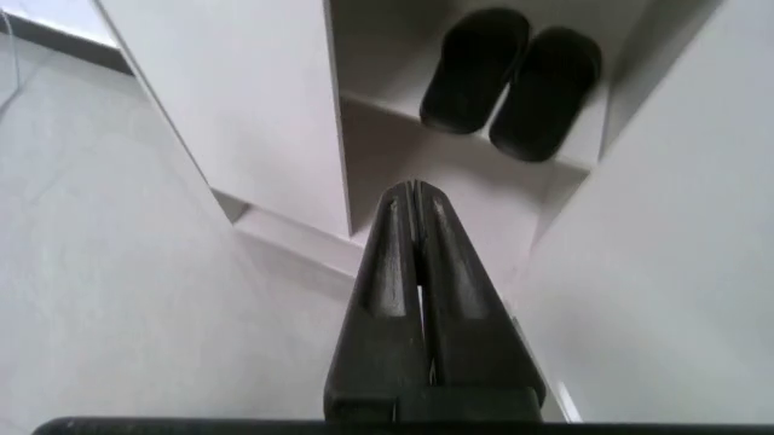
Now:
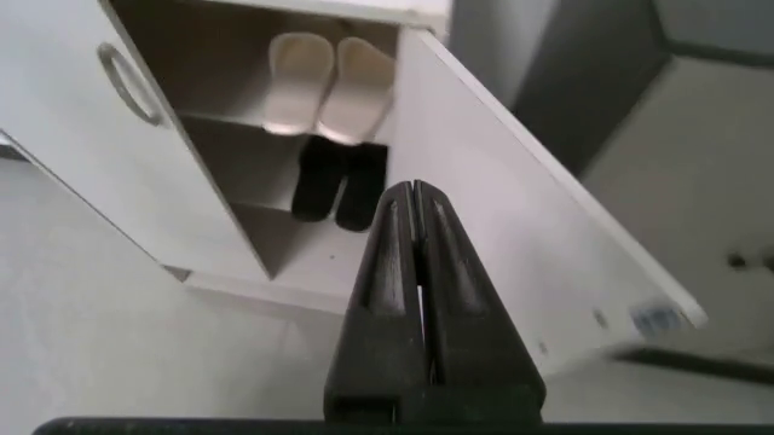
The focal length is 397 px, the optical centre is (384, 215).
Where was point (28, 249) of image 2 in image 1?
[74, 160]
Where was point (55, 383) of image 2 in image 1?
[61, 316]
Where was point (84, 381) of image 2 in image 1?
[93, 321]
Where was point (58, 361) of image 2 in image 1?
[72, 291]
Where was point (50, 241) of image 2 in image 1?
[99, 155]
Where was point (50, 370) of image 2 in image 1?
[60, 299]
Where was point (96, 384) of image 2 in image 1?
[106, 328]
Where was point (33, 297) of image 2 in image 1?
[65, 212]
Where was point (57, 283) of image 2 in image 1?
[94, 201]
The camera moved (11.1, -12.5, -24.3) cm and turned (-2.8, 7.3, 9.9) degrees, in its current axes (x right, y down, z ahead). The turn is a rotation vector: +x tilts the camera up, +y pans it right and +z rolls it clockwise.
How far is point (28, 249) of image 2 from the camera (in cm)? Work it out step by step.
Same point in image 1: (74, 160)
Lens distortion: small
Without the rotation = (74, 160) rotated by (2.8, -7.3, -9.9) degrees = (-26, 198)
Disparity in x = -26 - 28 = -54 px
Pixels from centre = -26 - 384 = -410 px
Depth = (focal length * move right - pixels from centre * move ahead) / disparity = (397 * 11.1 - (-410) * (-24.3)) / (-54) = (4406.7 - 9963) / (-54) = -5556.3 / (-54) = 102.9 cm
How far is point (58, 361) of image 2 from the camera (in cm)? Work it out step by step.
Same point in image 1: (72, 291)
Lens distortion: small
Without the rotation = (72, 291) rotated by (2.8, -7.3, -9.9) degrees = (4, 341)
Disparity in x = 4 - 58 = -54 px
Pixels from centre = 4 - 384 = -380 px
Depth = (focal length * move right - pixels from centre * move ahead) / disparity = (397 * 11.1 - (-380) * (-24.3)) / (-54) = (4406.7 - 9234) / (-54) = -4827.3 / (-54) = 89.4 cm
